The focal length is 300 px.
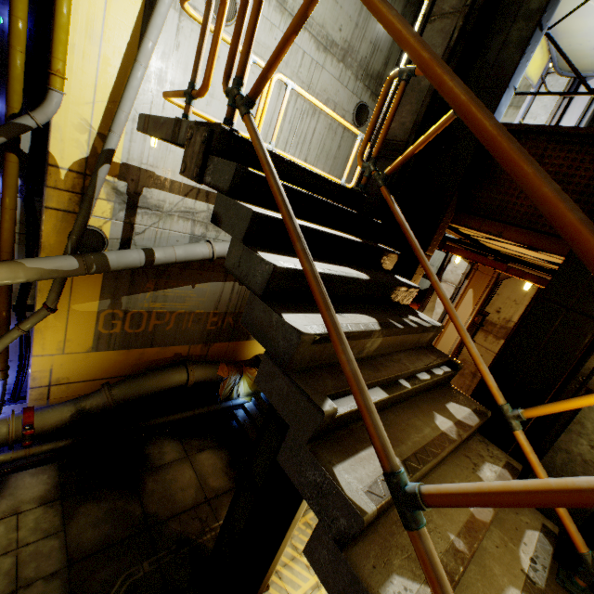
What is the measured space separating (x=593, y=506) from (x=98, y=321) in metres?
10.1

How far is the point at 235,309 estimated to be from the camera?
11.5 meters

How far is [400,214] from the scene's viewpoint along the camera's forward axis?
319cm

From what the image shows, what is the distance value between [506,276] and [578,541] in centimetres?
731

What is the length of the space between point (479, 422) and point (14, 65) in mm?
9201

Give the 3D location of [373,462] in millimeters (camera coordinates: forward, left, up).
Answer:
(1580, -407, -881)

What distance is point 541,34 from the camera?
3129 mm

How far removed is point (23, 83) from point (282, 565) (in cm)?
1186

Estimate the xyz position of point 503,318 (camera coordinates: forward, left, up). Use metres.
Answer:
(8.39, -5.83, -0.62)

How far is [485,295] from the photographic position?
20.7 ft

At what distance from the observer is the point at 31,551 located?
19.5 ft

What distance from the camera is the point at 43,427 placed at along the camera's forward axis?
767cm

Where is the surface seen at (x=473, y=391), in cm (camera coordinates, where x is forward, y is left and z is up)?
(865, -515, -274)

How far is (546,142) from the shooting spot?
3186 mm

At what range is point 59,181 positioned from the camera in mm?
6672

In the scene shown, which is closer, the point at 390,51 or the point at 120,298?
the point at 120,298

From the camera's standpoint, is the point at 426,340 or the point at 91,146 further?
the point at 91,146

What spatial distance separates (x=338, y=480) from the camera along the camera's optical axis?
1.40 metres

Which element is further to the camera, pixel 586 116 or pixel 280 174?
pixel 586 116

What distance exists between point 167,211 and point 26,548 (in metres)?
8.04

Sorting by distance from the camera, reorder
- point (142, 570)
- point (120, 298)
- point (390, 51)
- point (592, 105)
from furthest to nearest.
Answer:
point (390, 51)
point (120, 298)
point (142, 570)
point (592, 105)

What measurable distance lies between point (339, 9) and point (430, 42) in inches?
300

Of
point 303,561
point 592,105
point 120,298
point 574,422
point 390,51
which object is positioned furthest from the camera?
point 390,51
